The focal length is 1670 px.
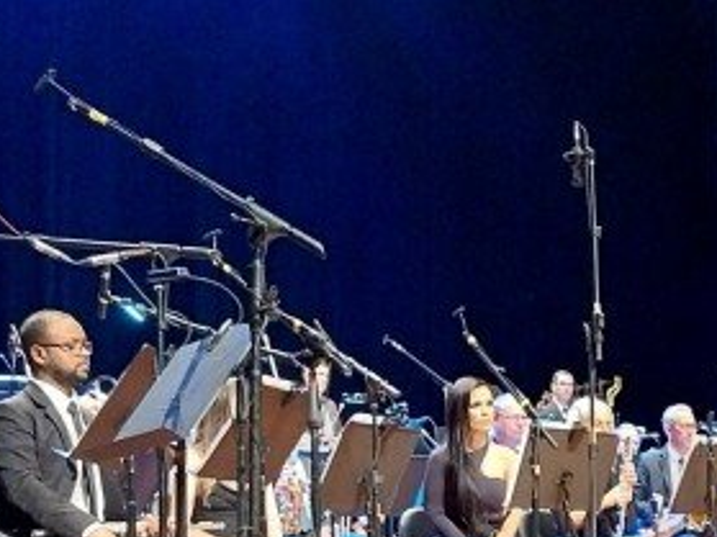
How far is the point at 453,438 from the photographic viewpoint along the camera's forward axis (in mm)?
6238

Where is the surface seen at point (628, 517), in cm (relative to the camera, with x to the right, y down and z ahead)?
(132, 122, 808)

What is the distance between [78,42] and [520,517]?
15.9ft

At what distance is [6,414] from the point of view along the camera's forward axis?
482 cm

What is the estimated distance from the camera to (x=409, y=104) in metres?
11.1

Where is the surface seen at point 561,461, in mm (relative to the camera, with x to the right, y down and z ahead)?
(706, 672, 5783)

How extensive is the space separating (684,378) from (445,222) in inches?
77.6

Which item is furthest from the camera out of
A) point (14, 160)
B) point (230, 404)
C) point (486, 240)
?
point (486, 240)

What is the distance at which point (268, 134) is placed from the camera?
10.4 meters

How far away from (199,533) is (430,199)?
596cm

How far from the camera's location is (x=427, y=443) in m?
7.83

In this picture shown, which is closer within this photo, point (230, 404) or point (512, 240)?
point (230, 404)

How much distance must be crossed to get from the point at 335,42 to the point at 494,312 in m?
2.01

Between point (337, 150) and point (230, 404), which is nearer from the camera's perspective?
point (230, 404)

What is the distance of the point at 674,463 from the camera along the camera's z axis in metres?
7.88

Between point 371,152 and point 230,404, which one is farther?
point 371,152

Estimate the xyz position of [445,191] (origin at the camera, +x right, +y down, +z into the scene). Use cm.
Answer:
(58, -50, 1104)

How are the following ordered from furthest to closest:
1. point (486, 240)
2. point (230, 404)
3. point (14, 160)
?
point (486, 240)
point (14, 160)
point (230, 404)

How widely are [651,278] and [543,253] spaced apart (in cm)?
79

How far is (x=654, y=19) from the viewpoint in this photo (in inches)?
459

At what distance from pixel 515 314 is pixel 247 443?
25.5 feet

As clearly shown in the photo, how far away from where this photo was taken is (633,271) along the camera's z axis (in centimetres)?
1140

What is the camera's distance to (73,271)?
9412 mm
